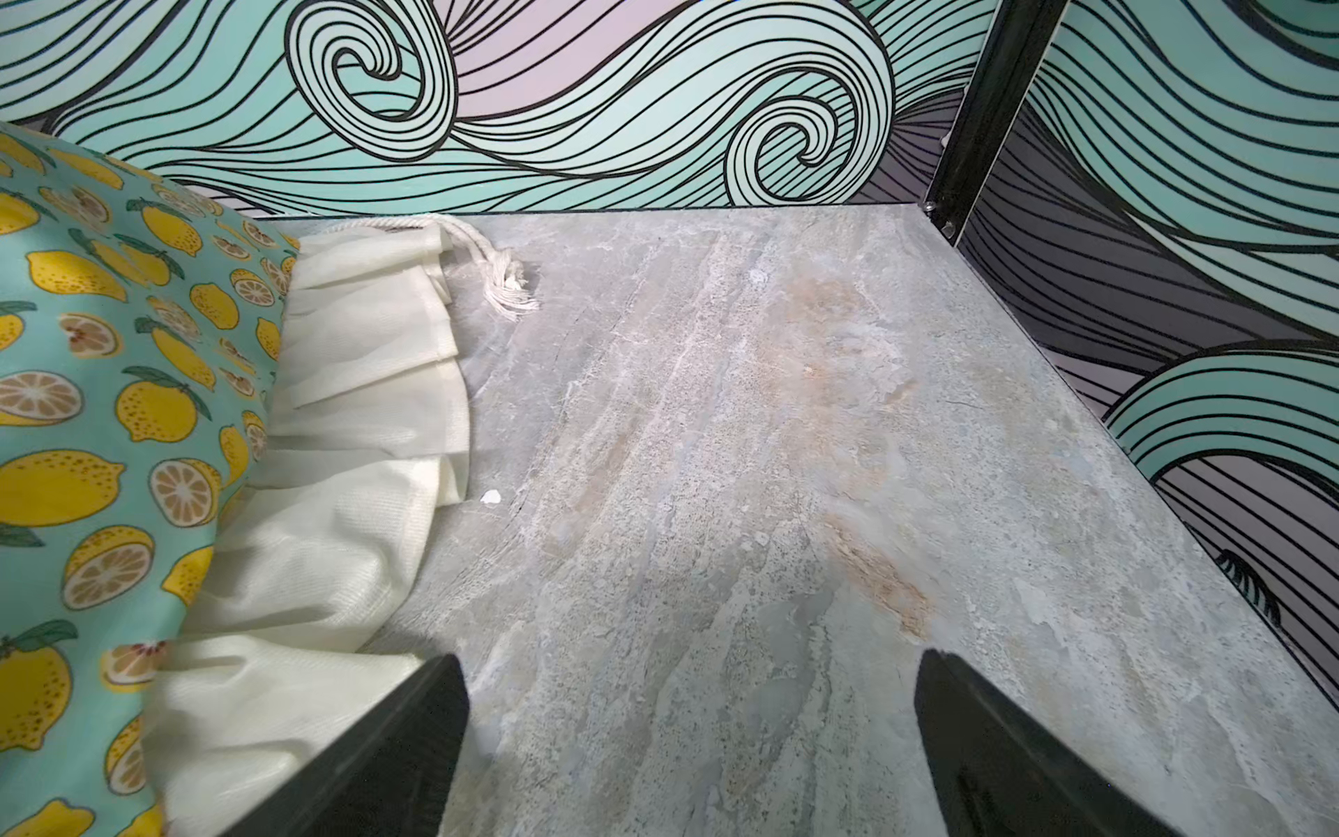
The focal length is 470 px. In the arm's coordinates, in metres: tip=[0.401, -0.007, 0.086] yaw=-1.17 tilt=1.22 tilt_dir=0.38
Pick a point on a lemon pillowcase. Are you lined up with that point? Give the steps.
Lemon pillowcase: at (141, 277)
Going straight down, the gripper lands at: (662, 765)
Offset right in the image ≈ -0.206 m
Offset up in the image ≈ 0.129 m
Image right, in the arm's axes = (cos(yaw), sin(yaw)) = (cos(-1.17), sin(-1.17)) = (0.390, -0.921)
Image up, in the arm's axes = (-sin(yaw), cos(yaw)) = (0.921, 0.390)
Move = offset right · image right + offset up · image up = -0.206 · (0.390, -0.921) + 0.129 · (0.921, 0.390) = (0.038, 0.240) m
Goal = tip + move = (0.401, -0.007) + (0.038, 0.240) = (0.439, 0.233) m
Length of the move = √(0.038² + 0.240²) = 0.243 m
Lined up (within 0.02 m)? 0.243 ≥ 0.02, so no
